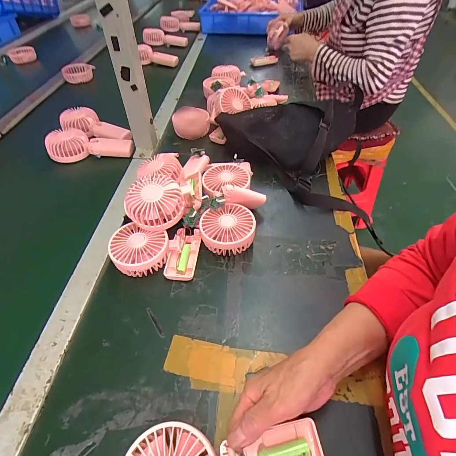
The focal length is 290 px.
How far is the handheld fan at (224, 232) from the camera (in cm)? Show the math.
Opposite edges: (199, 228), (255, 228)
Physical span ≈ 9.1 cm
Span in pixels = 255 - 199 = 56 px
Depth = focal length · physical span / span in pixels = 290 · 9.1 / 56 = 47.1 cm
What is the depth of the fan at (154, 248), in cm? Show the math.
Opposite edges: (108, 246), (198, 256)
Physical span ≈ 14.1 cm
Span in pixels = √((198 - 108)² + (256 - 246)²) = 91 px
Depth = focal length · physical span / span in pixels = 290 · 14.1 / 91 = 44.9 cm
